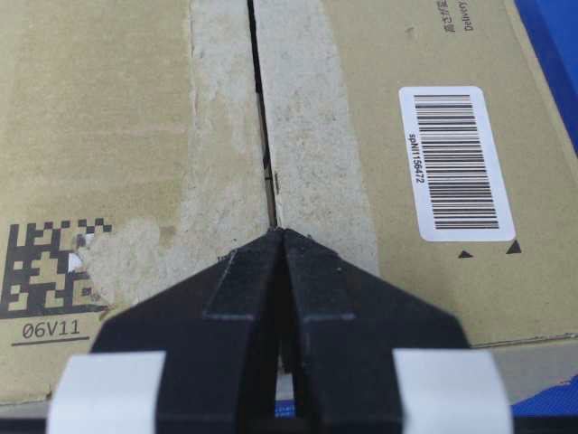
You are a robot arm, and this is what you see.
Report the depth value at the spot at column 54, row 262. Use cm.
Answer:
Roughly 16.4 centimetres
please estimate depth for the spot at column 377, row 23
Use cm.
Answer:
Roughly 20.7 centimetres
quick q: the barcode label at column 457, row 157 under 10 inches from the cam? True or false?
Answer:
True
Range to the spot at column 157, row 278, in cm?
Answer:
Roughly 16.3 centimetres
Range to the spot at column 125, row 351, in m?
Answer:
Roughly 0.085 metres
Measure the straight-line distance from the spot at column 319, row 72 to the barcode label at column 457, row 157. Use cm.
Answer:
Roughly 5.3 centimetres
